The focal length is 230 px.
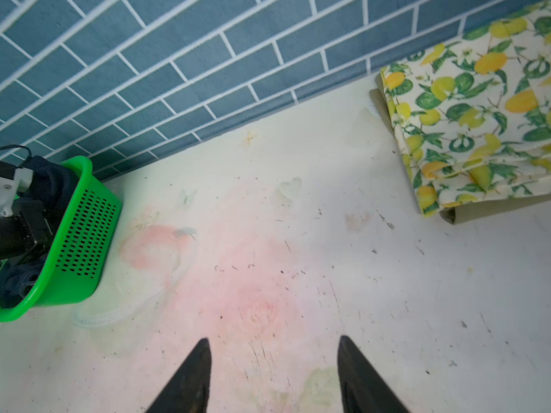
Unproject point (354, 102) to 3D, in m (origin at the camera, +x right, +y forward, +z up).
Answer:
(0.116, 0.354, 0.144)

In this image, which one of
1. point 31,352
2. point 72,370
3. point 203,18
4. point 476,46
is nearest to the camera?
point 476,46

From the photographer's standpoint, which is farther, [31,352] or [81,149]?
[81,149]

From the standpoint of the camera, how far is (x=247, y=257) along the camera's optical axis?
1.021ft

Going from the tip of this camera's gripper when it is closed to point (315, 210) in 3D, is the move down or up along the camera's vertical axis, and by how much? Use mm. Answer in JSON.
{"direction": "up", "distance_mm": 48}

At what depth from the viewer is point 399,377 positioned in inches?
8.09

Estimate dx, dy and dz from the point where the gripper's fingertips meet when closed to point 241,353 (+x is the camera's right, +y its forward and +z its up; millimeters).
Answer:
(-36, 168, -106)

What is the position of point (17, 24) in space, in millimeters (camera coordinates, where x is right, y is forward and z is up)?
(-340, 296, 223)

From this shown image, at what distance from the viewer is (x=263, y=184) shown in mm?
354

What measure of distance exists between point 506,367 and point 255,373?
0.219m

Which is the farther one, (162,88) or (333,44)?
(162,88)

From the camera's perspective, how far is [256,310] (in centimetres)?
27.7

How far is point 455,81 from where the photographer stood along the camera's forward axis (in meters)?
0.267

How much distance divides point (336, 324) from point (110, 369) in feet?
1.080

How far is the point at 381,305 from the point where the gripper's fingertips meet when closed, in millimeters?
180

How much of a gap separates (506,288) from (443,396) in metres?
0.101

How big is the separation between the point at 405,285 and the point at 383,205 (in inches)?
3.33

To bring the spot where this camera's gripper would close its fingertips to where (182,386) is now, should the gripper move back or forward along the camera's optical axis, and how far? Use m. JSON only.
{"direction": "back", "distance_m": 0.027}

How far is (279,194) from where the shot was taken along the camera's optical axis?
0.335 m

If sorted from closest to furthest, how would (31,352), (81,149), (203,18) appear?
(203,18) < (31,352) < (81,149)

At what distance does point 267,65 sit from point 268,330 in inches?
14.00

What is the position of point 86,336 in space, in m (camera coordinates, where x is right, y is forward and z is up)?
(-0.311, 0.363, -0.199)

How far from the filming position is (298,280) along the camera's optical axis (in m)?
0.274

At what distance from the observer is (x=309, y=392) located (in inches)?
8.81

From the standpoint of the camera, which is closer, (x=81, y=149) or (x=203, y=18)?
(x=203, y=18)

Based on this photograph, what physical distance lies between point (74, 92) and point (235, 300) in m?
0.417

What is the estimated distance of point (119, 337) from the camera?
336 mm
